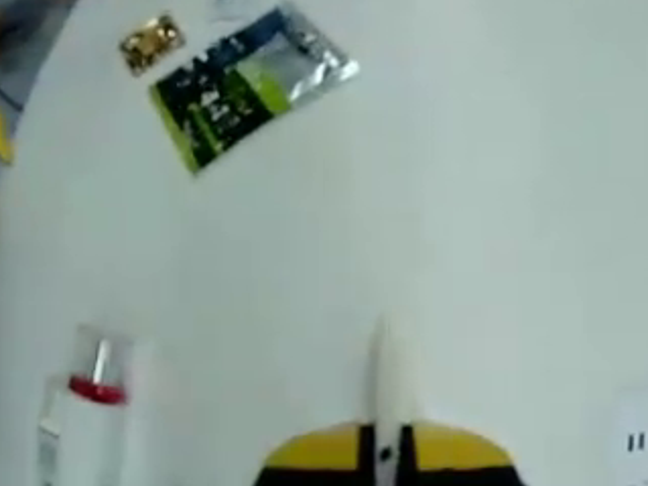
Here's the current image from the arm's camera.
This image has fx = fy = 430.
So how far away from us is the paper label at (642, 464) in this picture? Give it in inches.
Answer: approx. 8.3in
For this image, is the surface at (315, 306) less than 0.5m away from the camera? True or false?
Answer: true
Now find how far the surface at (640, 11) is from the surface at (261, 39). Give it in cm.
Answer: approx. 41.0cm
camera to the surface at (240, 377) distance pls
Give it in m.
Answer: approx. 0.275m
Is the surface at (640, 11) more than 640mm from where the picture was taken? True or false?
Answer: false
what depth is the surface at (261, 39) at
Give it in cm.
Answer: approx. 35.3cm
